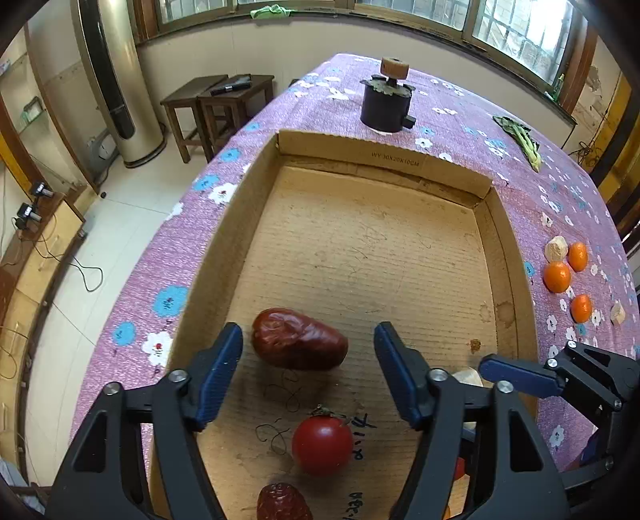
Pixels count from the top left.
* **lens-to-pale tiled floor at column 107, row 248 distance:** 1.050 metres
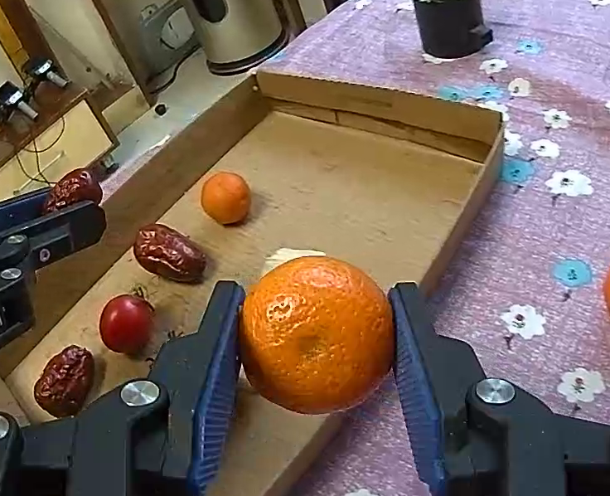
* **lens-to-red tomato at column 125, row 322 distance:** 0.265 metres
